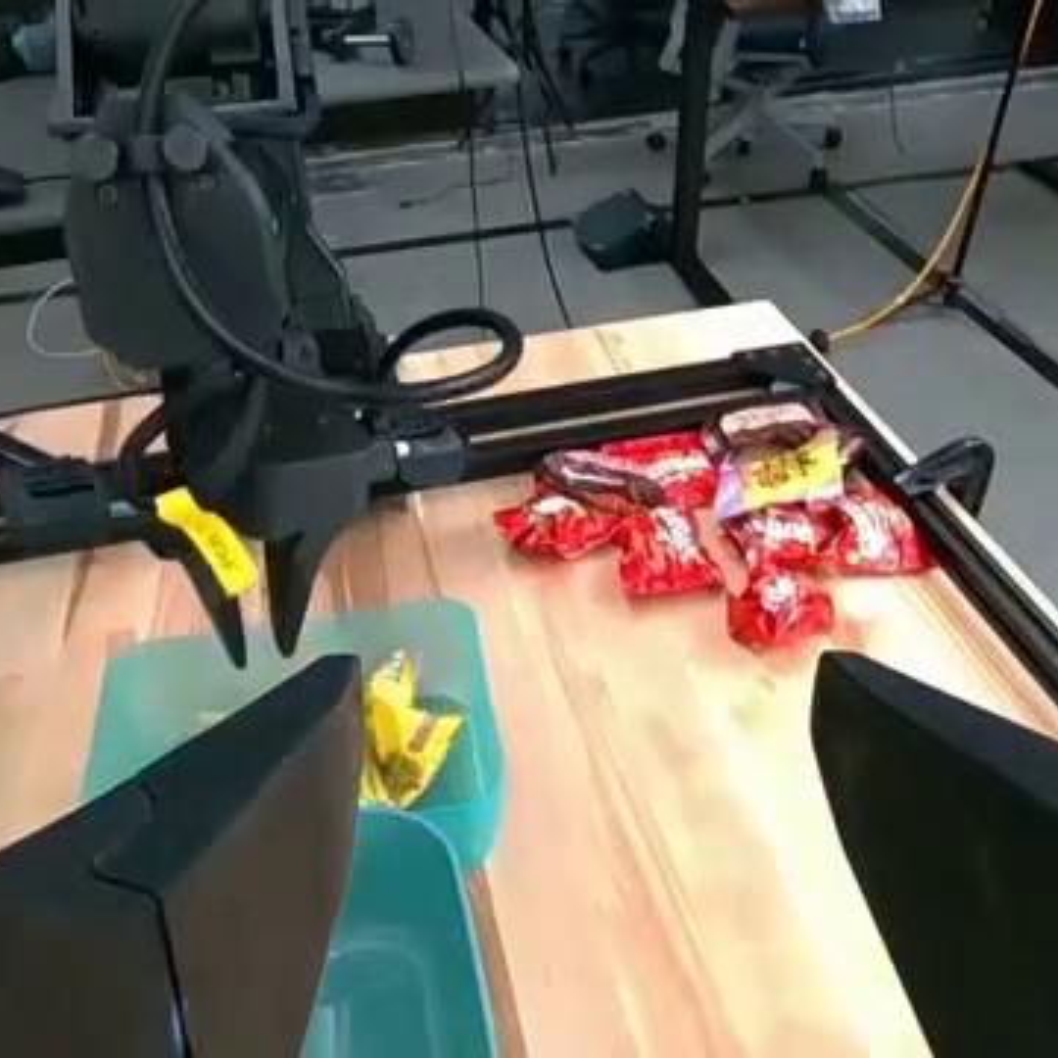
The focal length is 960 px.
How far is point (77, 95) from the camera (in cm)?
31.9
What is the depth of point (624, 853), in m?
0.456
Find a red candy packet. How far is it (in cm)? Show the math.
Pixel: (665, 568)
Opposite edges: (622, 557), (701, 546)
Size in the image = sqrt((701 - 622)^2 + (557 - 546)^2) = 80 px
Physical size ≈ 4.9 cm
Depth = focal length * physical size / size in the image = 960 * 4.9 / 80 = 58.8 cm
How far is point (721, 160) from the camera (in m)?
3.309
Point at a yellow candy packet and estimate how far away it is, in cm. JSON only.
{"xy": [412, 733], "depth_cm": 45.8}
